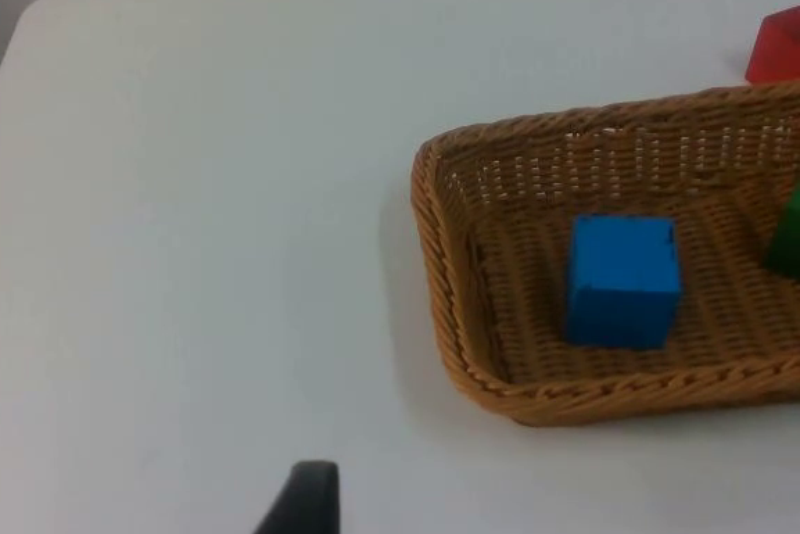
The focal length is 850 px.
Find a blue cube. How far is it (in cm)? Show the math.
Location: (624, 279)
Endpoints: (622, 347), (627, 216)
Apparent size = √((627 - 622)² + (347 - 216)²) = 131 px
Physical size ≈ 6.8 cm
Distance from the camera = focal length × physical size / apparent size = 850 × 6.8 / 131 = 44.1 cm
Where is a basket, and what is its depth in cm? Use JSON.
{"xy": [434, 233], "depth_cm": 44.8}
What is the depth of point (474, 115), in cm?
59.9
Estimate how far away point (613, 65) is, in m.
0.62
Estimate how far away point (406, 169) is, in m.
0.57
